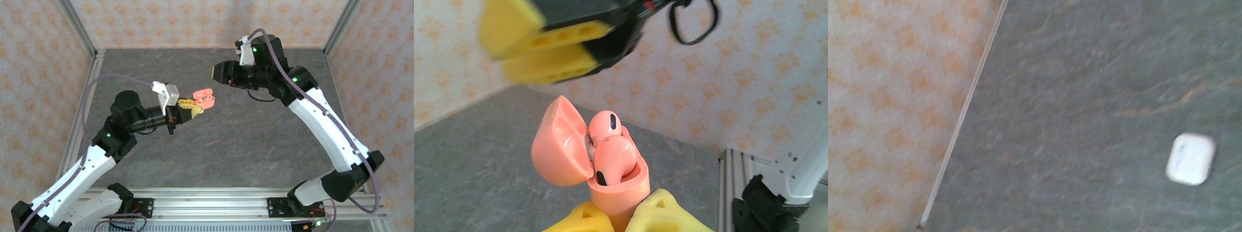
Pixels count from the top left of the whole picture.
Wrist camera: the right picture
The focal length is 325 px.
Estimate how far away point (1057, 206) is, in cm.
50.5
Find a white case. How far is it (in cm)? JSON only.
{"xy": [1191, 158], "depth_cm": 37.7}
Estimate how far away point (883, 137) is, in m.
0.716
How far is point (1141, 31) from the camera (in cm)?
49.4
